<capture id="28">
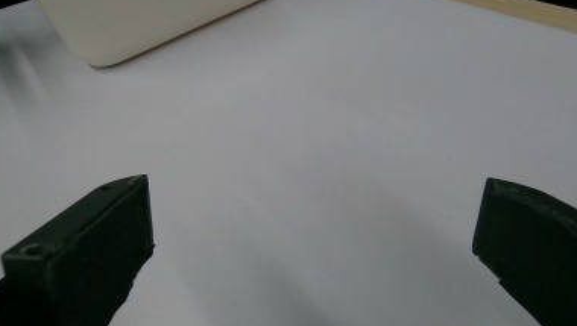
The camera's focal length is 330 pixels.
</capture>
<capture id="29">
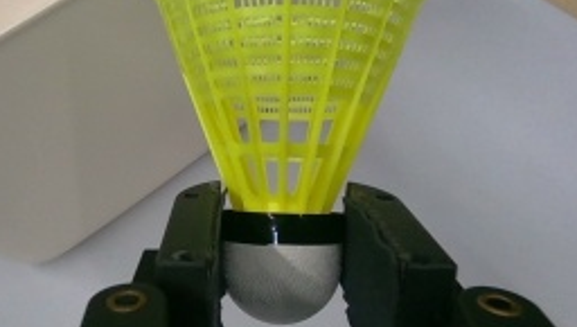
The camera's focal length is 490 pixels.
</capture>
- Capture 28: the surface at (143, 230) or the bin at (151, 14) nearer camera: the surface at (143, 230)
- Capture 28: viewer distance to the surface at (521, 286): 77 mm
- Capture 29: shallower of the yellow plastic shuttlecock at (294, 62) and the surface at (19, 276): the yellow plastic shuttlecock at (294, 62)
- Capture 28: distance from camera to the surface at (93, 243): 65 mm
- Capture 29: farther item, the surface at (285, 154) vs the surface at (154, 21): the surface at (154, 21)
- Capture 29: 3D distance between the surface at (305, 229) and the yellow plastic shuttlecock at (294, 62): 30 mm
